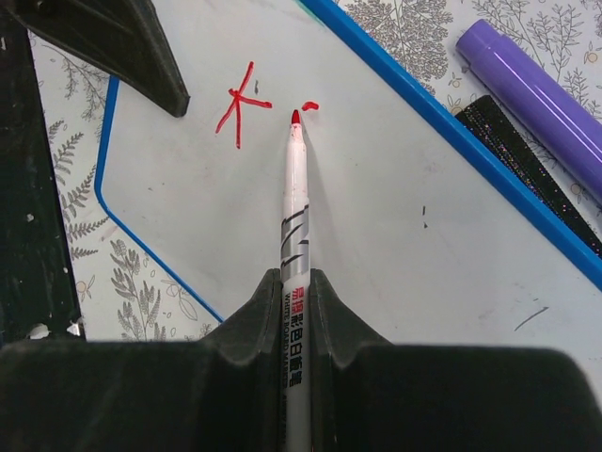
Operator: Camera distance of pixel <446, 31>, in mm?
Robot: 296 millimeters
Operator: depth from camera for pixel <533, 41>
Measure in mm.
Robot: 294 millimeters
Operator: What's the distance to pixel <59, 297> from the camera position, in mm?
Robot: 290 millimeters
